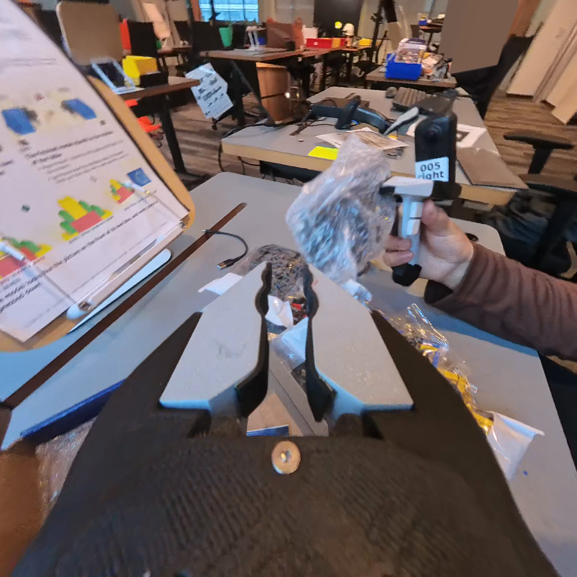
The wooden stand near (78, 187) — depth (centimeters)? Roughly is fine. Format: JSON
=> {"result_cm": 30}
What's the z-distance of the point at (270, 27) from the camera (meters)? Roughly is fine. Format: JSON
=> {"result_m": 2.97}
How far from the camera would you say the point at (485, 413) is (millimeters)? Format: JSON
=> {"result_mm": 258}
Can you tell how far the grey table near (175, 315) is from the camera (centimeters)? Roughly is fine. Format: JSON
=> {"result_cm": 37}
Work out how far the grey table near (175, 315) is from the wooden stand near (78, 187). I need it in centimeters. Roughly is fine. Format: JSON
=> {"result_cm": 20}
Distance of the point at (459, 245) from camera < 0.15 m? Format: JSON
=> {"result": false}
